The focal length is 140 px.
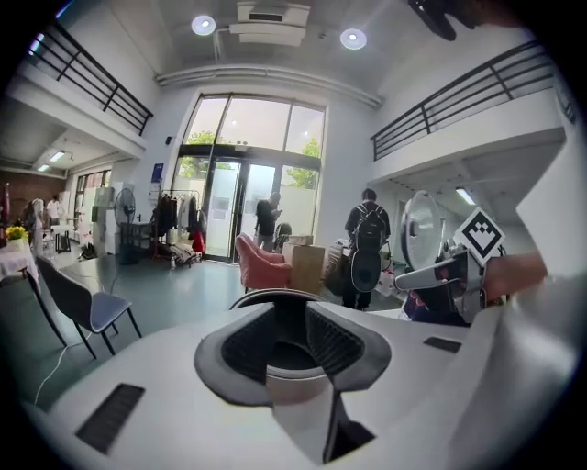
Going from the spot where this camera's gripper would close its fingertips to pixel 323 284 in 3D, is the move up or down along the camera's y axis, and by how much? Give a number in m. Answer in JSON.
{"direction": "down", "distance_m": 0.946}

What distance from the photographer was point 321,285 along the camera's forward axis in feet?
8.335

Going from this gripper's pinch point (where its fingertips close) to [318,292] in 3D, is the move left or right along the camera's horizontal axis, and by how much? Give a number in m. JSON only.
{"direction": "right", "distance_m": 0.509}

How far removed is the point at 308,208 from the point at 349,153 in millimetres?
1691

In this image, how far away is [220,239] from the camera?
293.6cm

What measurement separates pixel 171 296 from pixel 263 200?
211.0 cm

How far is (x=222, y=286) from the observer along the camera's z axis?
1935mm

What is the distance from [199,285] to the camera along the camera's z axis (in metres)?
1.810

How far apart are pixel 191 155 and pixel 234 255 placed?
102.99 inches

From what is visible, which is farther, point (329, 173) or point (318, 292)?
point (329, 173)

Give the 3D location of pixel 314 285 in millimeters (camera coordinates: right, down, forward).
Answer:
(385, 796, 2030)

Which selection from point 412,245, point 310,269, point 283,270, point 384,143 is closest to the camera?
point 412,245

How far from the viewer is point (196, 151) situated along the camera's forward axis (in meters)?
2.614

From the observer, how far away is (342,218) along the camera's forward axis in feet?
9.768

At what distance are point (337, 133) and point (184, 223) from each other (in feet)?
12.731

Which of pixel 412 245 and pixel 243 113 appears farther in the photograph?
pixel 243 113

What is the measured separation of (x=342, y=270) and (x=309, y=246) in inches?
31.11

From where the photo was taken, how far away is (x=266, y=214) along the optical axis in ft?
8.045

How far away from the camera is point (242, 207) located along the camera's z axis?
2.930 meters

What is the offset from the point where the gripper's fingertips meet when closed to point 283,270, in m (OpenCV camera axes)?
(-0.067, 0.356, 1.425)

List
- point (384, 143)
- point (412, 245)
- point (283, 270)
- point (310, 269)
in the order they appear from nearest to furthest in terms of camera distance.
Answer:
point (412, 245) < point (283, 270) < point (310, 269) < point (384, 143)

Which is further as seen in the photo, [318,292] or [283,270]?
[318,292]

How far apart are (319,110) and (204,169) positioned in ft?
10.960

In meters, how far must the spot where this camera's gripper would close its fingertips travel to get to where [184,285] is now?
2.334

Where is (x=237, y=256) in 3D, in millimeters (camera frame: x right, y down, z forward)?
(-1166, 503, 2979)

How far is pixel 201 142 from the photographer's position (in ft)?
8.724

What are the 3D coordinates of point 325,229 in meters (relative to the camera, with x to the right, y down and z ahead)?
(0.786, -0.093, 2.949)
